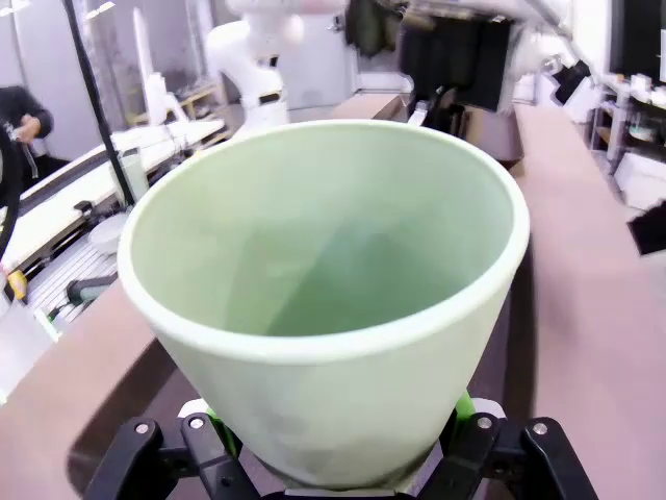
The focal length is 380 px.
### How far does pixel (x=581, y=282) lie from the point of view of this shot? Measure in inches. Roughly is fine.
13

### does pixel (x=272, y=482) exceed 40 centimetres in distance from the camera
No.

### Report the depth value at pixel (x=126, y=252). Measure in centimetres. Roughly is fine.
7

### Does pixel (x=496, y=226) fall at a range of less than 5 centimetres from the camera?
No.

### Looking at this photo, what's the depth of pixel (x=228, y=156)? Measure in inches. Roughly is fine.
4

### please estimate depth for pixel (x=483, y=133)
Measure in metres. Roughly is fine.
0.66

